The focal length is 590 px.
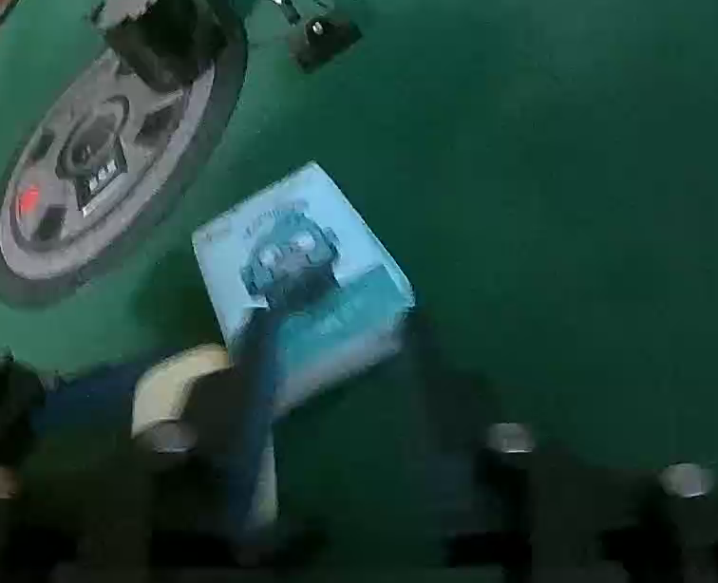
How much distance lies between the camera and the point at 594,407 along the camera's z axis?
0.479 ft

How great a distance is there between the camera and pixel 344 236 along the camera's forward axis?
0.185m

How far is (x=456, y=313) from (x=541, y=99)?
3.28 inches

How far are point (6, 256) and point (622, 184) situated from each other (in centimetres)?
34.1

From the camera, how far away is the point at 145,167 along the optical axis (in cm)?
28.7

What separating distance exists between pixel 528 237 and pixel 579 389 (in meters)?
0.051

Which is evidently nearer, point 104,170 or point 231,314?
point 231,314

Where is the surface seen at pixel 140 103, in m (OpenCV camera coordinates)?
(-0.131, -0.109, 0.319)

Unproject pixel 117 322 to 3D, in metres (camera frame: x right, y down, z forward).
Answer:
(-0.107, 0.017, 0.248)

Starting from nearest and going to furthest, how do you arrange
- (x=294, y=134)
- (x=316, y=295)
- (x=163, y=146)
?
(x=316, y=295)
(x=294, y=134)
(x=163, y=146)

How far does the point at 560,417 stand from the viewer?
0.149 meters

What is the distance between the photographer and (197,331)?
8.79 inches

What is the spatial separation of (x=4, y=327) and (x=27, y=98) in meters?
0.247

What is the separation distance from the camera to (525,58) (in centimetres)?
20.3

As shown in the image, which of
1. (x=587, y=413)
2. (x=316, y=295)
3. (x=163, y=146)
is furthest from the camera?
(x=163, y=146)

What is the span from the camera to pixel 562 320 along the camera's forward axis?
160mm

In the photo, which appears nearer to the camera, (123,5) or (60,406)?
(60,406)

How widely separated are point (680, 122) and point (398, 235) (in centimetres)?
10.2

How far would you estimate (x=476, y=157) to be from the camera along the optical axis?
19.6cm

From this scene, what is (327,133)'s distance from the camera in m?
0.236

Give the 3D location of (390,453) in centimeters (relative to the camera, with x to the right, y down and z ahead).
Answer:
(0.9, 4.8, 16.8)

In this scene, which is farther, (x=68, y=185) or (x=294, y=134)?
(x=68, y=185)
